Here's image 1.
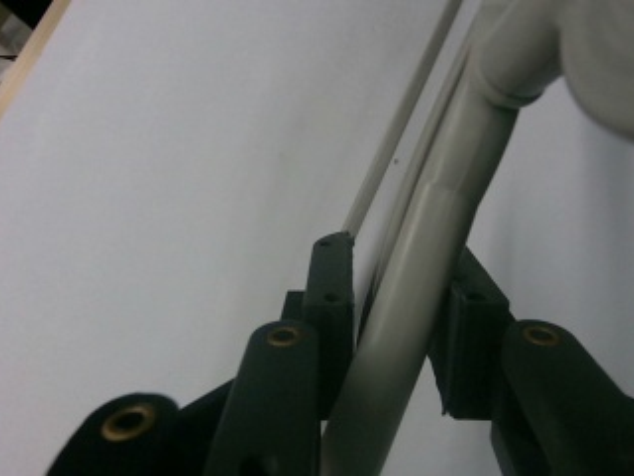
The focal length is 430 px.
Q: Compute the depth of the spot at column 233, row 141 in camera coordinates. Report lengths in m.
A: 0.26
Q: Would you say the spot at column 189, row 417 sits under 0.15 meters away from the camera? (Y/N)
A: Y.
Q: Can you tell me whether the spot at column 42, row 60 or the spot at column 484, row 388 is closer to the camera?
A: spot at column 484, row 388
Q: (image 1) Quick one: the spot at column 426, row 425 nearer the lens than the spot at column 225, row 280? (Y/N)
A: Y.
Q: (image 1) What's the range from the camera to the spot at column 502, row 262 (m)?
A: 0.16
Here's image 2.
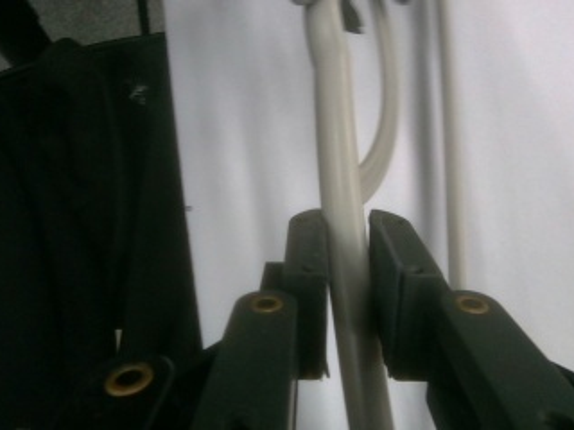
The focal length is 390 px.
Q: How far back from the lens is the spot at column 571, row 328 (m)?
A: 0.17
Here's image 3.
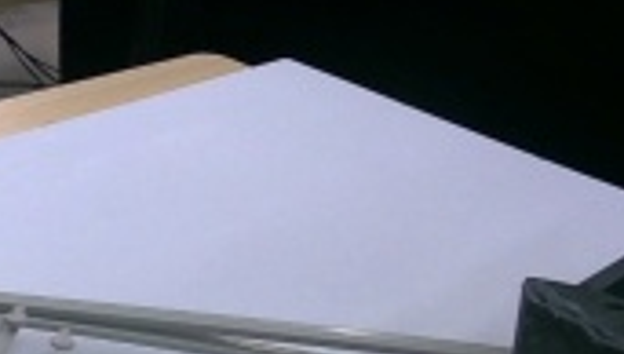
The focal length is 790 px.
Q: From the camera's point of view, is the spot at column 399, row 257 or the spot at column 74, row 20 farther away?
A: spot at column 74, row 20
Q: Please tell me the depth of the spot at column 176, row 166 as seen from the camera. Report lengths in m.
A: 0.52
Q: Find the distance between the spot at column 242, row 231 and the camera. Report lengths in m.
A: 0.47
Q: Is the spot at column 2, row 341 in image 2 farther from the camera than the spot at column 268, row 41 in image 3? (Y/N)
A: N.
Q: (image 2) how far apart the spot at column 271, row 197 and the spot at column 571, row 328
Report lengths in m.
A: 0.15
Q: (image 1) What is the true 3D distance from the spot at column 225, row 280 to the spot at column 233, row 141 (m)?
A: 0.09
